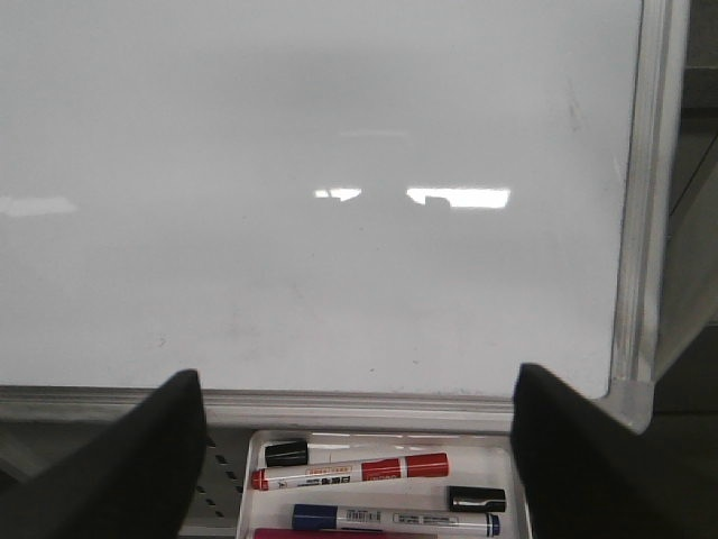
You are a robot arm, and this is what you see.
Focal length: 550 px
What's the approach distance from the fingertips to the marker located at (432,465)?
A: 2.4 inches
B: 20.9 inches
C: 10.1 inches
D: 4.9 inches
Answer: D
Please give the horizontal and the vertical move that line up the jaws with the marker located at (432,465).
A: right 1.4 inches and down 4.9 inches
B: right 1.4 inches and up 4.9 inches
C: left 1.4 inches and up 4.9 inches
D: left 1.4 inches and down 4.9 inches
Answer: A
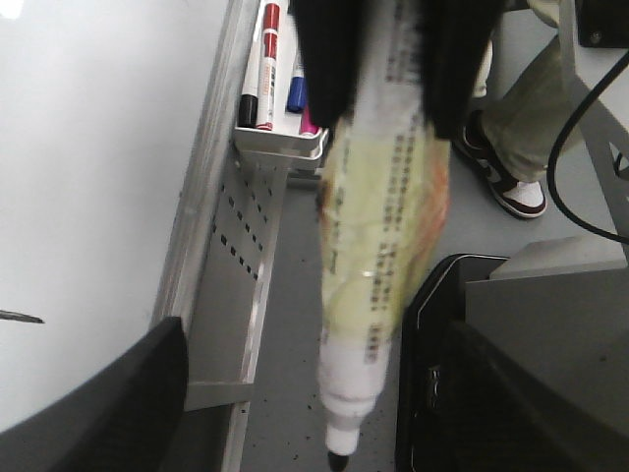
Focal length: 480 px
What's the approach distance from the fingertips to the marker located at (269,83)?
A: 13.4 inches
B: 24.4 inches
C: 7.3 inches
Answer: A
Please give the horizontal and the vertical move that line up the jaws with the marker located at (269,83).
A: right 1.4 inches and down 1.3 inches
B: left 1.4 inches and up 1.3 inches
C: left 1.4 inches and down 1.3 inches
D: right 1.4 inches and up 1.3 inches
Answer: B
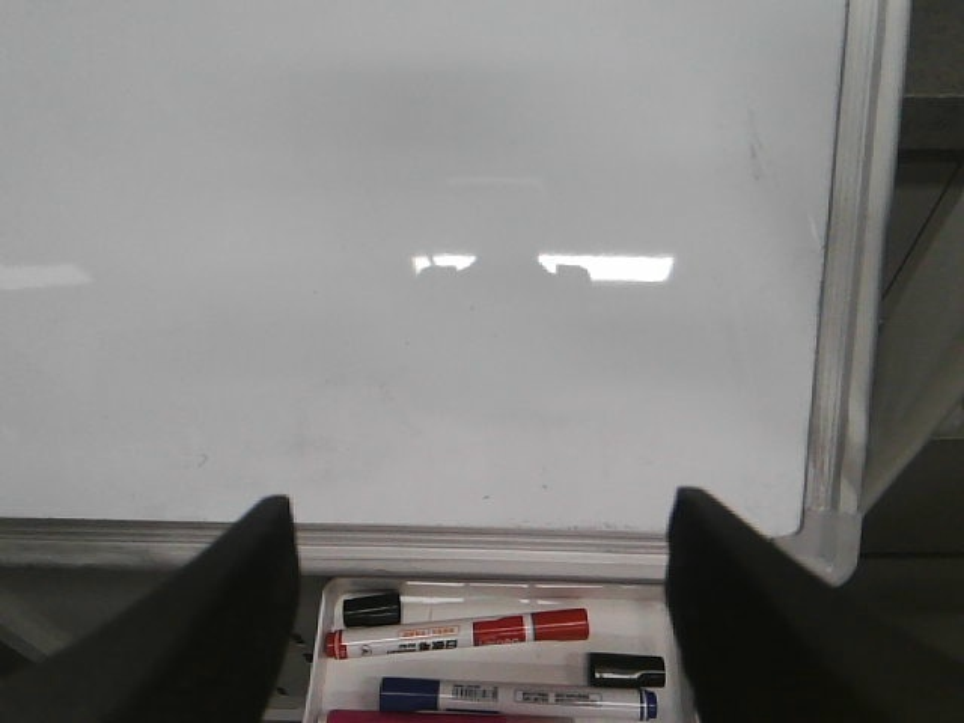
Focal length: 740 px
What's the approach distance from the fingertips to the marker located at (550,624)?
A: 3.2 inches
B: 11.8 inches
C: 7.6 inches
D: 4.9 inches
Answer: D
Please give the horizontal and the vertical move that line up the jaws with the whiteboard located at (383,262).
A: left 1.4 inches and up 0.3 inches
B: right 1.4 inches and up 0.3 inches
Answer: A
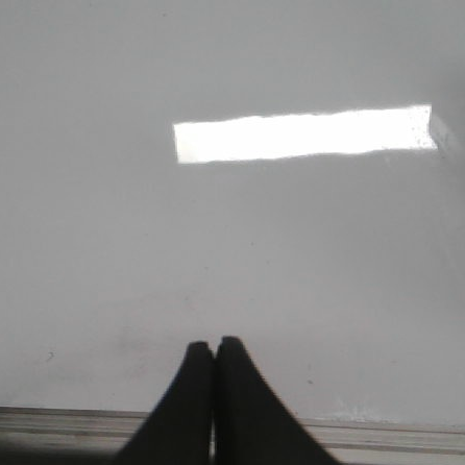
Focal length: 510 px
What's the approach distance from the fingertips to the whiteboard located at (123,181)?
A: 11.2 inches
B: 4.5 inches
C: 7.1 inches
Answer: C
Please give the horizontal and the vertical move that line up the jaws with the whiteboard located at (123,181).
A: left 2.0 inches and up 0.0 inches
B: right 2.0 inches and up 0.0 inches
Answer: A
